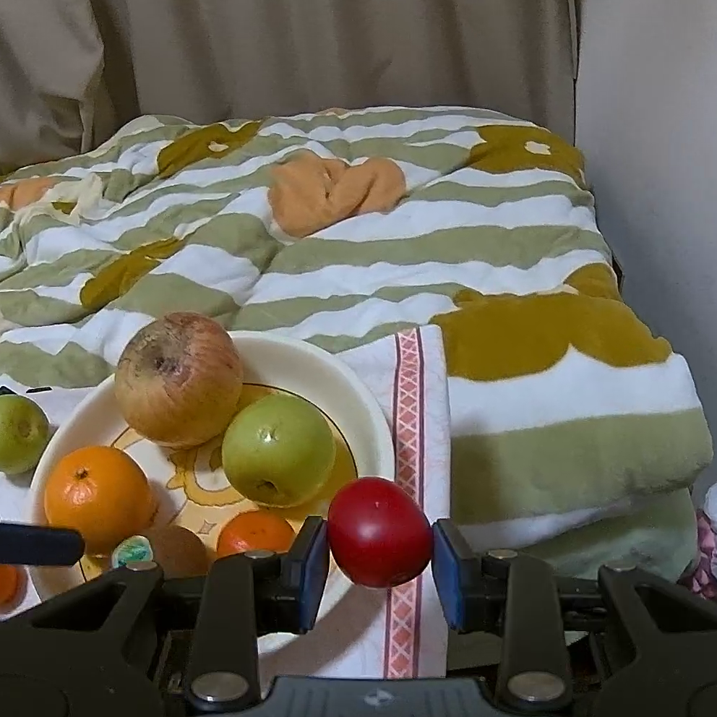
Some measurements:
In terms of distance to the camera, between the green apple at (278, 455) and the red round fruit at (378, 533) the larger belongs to the green apple.
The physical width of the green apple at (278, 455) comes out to 2 inches.
